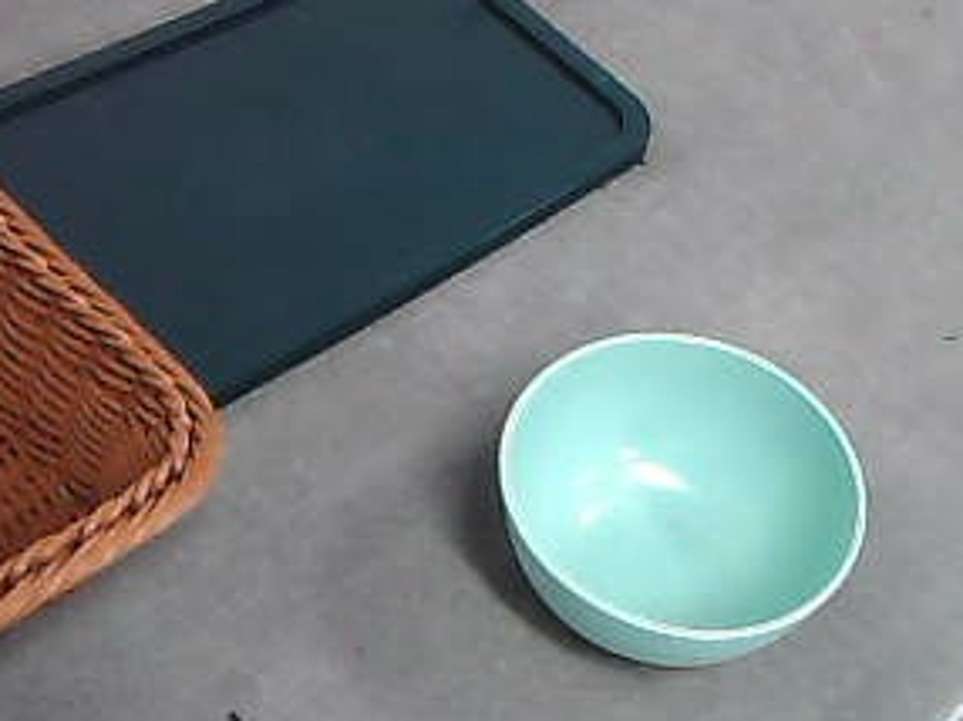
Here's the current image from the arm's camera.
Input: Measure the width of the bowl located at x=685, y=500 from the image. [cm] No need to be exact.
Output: Around 12 cm.
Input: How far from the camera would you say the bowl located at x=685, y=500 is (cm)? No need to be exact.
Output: Around 55 cm.
